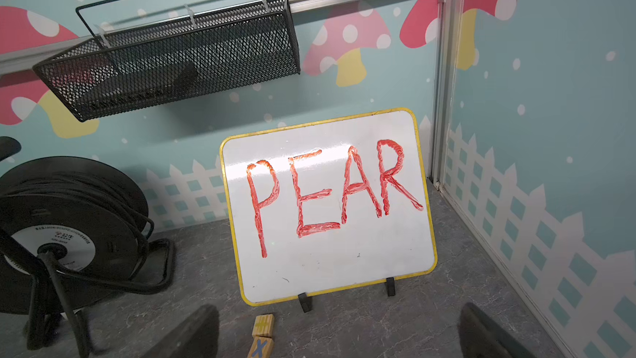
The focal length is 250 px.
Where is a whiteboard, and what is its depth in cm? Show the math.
Pixel: (328, 207)
Edges: (231, 229), (427, 198)
Apparent span = sqrt((427 - 231)**2 + (229 - 198)**2) = 198 px
True span ~ 35.2 cm
Distance from the camera = focal length * true span / apparent span = 250 * 35.2 / 198 = 44.4 cm
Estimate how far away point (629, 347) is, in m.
0.292
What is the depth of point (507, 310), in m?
0.391
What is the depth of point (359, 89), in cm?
59.4
